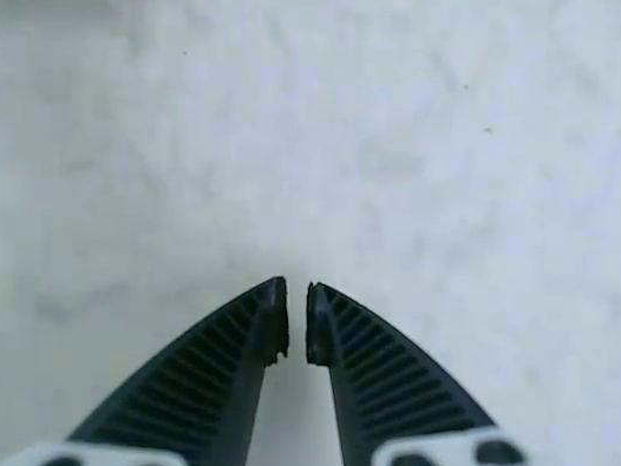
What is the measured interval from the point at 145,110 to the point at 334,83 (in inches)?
2.02

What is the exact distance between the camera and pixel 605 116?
0.439 feet

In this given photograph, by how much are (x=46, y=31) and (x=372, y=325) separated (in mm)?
120

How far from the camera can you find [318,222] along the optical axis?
137 mm

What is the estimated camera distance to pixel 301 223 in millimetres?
138

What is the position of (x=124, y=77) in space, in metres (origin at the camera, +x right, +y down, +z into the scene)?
(-0.050, -0.042, 0.146)

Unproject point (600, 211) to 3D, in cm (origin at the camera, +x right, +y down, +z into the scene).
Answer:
(7.3, -0.5, 13.3)

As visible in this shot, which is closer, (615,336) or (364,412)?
(364,412)

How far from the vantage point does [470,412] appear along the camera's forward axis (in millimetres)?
87

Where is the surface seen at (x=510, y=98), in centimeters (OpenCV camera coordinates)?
(5.2, -3.5, 13.6)

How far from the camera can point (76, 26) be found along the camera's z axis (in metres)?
0.15

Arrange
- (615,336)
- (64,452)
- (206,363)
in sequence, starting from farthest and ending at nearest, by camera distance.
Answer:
(615,336) → (206,363) → (64,452)

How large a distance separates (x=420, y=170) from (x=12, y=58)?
4.56 inches

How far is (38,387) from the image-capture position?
142 mm

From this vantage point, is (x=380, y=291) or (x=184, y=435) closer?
(x=184, y=435)

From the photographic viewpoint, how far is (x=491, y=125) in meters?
0.14

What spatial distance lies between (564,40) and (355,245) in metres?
0.08

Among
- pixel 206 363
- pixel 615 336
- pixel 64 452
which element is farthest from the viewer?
pixel 615 336

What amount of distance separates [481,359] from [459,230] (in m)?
0.03

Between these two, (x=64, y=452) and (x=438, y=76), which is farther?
(x=438, y=76)

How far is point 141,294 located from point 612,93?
13.1cm

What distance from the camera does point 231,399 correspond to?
9.3 cm

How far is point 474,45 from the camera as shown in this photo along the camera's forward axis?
0.14m
